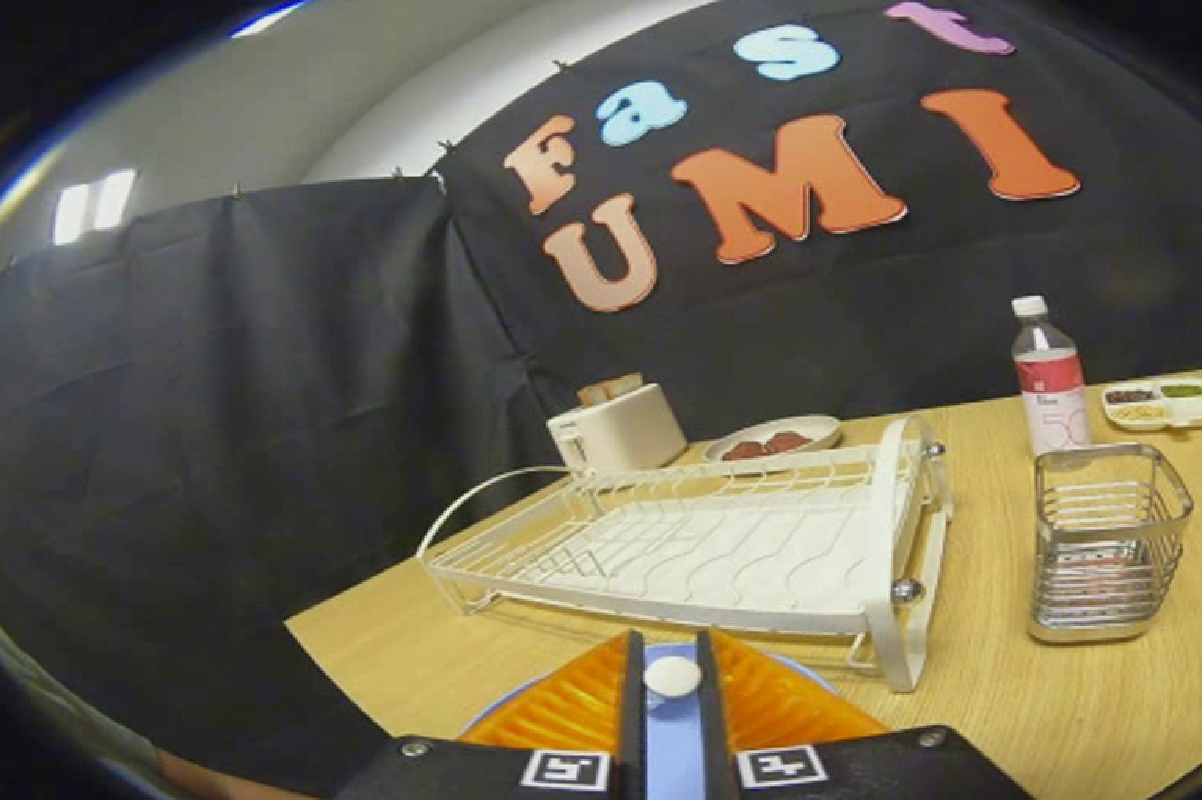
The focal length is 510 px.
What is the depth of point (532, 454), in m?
1.194
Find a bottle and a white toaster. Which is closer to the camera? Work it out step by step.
Bottle: pixel (1050, 377), depth ~ 33.2 cm
White toaster: pixel (614, 427), depth ~ 73.6 cm
Depths: 33.2 < 73.6
Answer: bottle
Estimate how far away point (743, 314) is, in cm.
79.9
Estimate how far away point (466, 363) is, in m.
1.138
